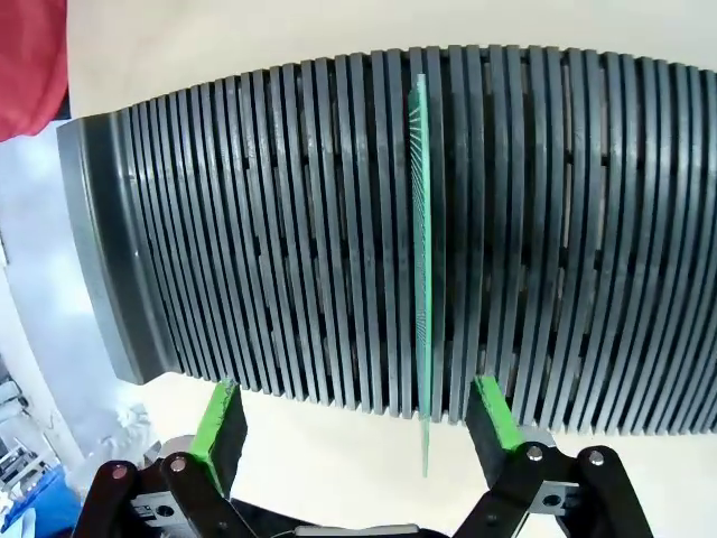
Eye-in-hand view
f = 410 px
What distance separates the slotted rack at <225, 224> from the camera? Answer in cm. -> 20.0 centimetres from the camera.
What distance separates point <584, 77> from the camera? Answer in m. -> I'd estimate 0.128 metres.
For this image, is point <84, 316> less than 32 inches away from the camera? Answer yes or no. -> no
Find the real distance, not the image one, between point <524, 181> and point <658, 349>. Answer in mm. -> 104 millimetres
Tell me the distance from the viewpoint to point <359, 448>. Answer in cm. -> 25.4 centimetres, roughly.
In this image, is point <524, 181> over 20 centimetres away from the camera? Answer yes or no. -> no
